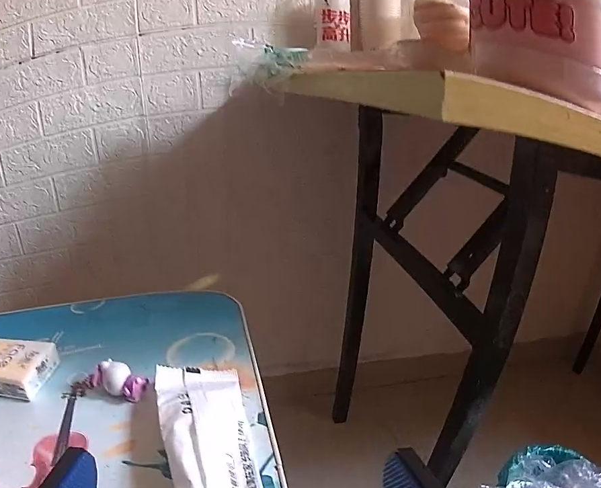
Q1. How much distance separates the camera from point <61, 8>? In centimeters, please.
A1. 56.0 centimetres

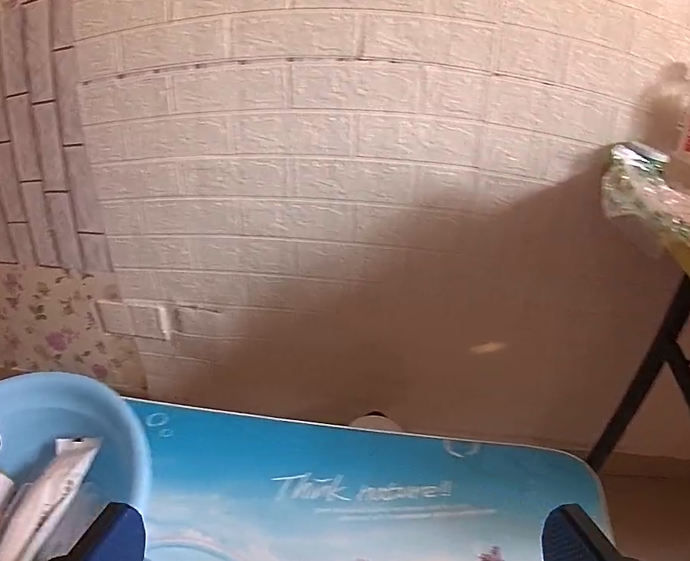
Q2. How much distance separates the camera from point <271, 66>? In centimeters, please.
A2. 68.5 centimetres

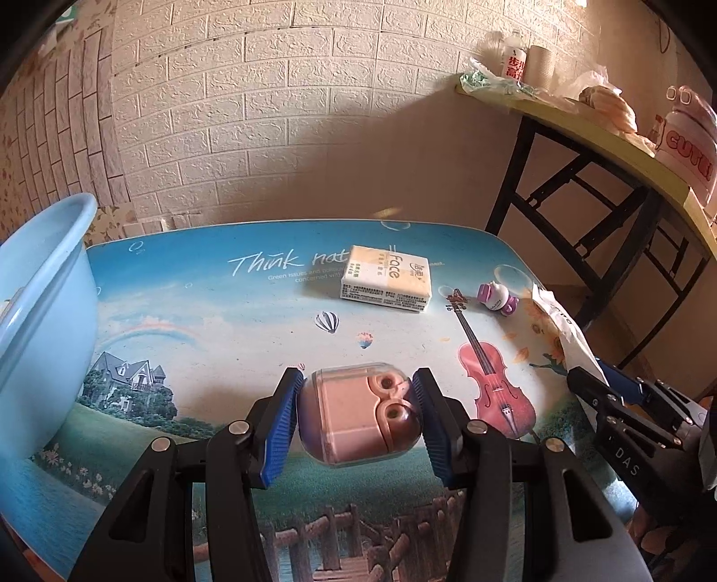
Q3. How much distance separates the camera from point <377, 290>? In centimeters, please.
A3. 19.1 centimetres

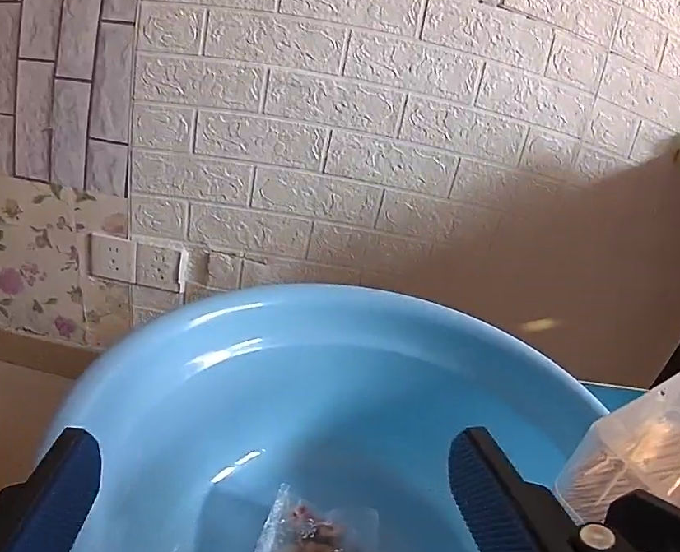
Q4. How much distance separates the camera from point <172, 313>? In centimeters, please.
A4. 21.9 centimetres

